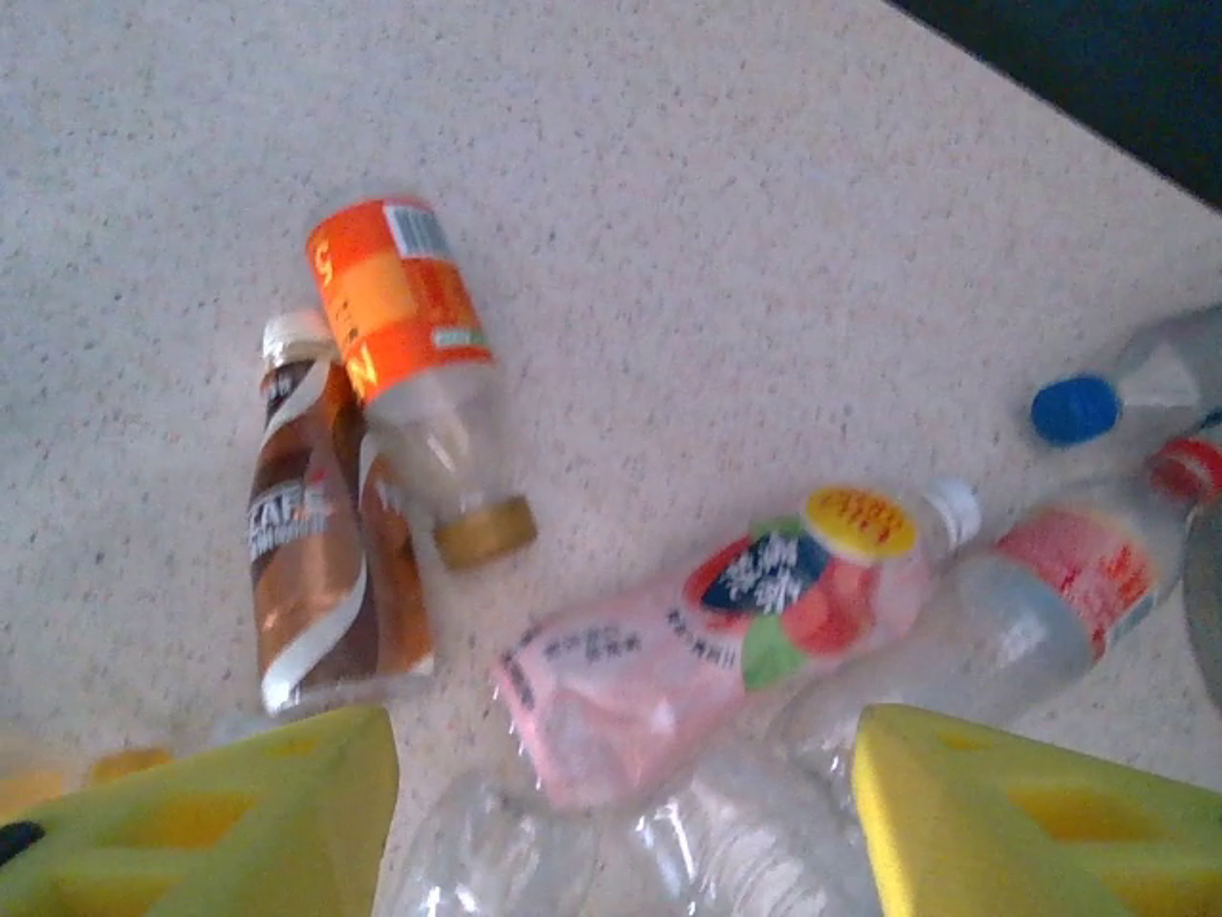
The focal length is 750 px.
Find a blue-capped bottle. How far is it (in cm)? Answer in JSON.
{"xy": [1159, 386], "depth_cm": 34.0}
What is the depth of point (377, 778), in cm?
8.7
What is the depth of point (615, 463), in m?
0.343
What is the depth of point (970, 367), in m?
0.382
